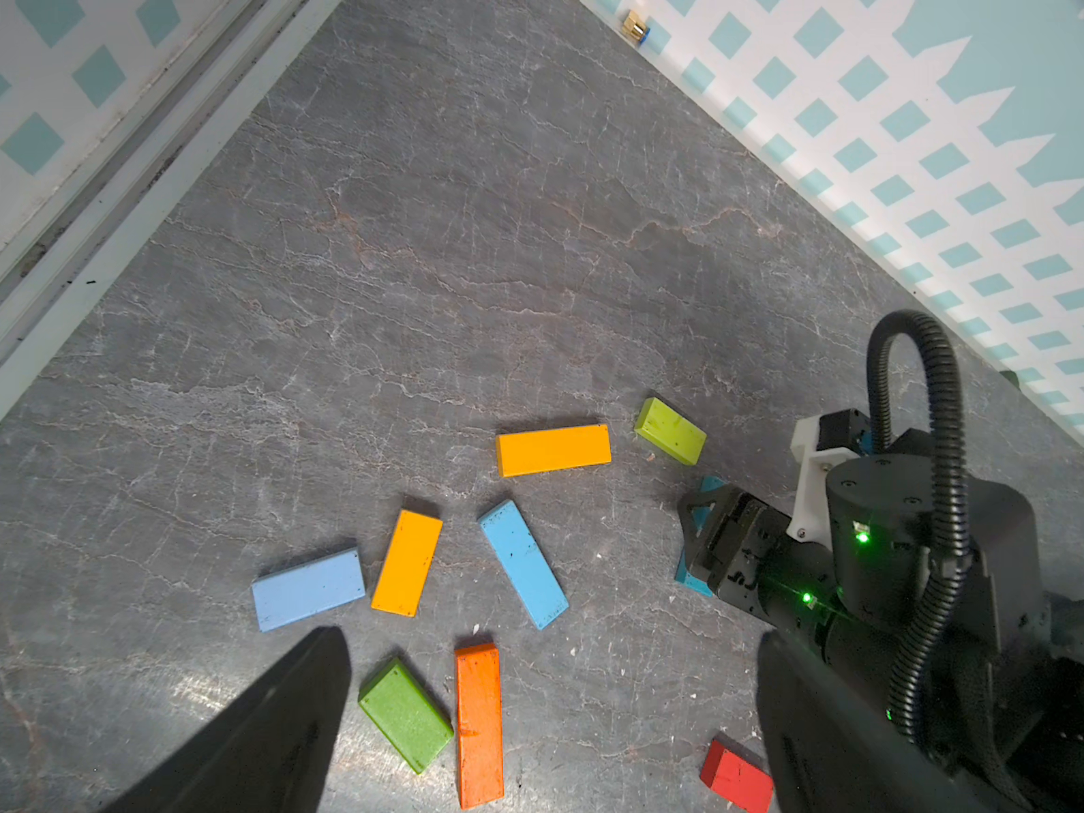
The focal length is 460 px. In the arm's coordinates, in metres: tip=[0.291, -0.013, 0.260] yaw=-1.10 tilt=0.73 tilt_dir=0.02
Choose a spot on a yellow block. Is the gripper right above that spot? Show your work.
Yellow block: pixel (408, 560)
Where the gripper would land: (425, 536)
Error right in the image ≈ -0.010 m
Error up in the image ≈ -0.015 m
Image right, in the arm's axes = (cos(yaw), sin(yaw)) = (cos(-1.10), sin(-1.10)) = (0.454, -0.891)
Image up, in the arm's axes = (-sin(yaw), cos(yaw)) = (0.891, 0.454)
Move = error right × image right + error up × image up = -0.010 × (0.454, -0.891) + (-0.015) × (0.891, 0.454) = (-0.018, 0.002) m
Goal = tip + move = (0.291, -0.013) + (-0.018, 0.002) = (0.273, -0.011) m
Distance to move = √((-0.018)² + 0.002²) = 0.018 m
Lined up (within 0.02 m)? 0.018 < 0.02, so yes
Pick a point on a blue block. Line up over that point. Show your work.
Blue block: pixel (531, 575)
Where the gripper would land: (425, 536)
Error right in the image ≈ 0.076 m
Error up in the image ≈ -0.030 m
Image right, in the arm's axes = (cos(yaw), sin(yaw)) = (cos(-1.10), sin(-1.10)) = (0.454, -0.891)
Image up, in the arm's axes = (-sin(yaw), cos(yaw)) = (0.891, 0.454)
Move = error right × image right + error up × image up = 0.076 × (0.454, -0.891) + (-0.030) × (0.891, 0.454) = (0.008, -0.081) m
Goal = tip + move = (0.291, -0.013) + (0.008, -0.081) = (0.299, -0.094) m
Distance to move = √(0.008² + (-0.081)²) = 0.081 m
Lined up before the move (within 0.02 m)? 0.081 ≥ 0.02, so no
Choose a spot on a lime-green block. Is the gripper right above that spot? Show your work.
Lime-green block: pixel (399, 708)
Where the gripper would land: (425, 536)
Error right in the image ≈ -0.012 m
Error up in the image ≈ -0.101 m
Image right, in the arm's axes = (cos(yaw), sin(yaw)) = (cos(-1.10), sin(-1.10)) = (0.454, -0.891)
Image up, in the arm's axes = (-sin(yaw), cos(yaw)) = (0.891, 0.454)
Move = error right × image right + error up × image up = -0.012 × (0.454, -0.891) + (-0.101) × (0.891, 0.454) = (-0.095, -0.035) m
Goal = tip + move = (0.291, -0.013) + (-0.095, -0.035) = (0.196, -0.048) m
Distance to move = √((-0.095)² + (-0.035)²) = 0.101 m
Lined up (within 0.02 m)? 0.101 ≥ 0.02, so no
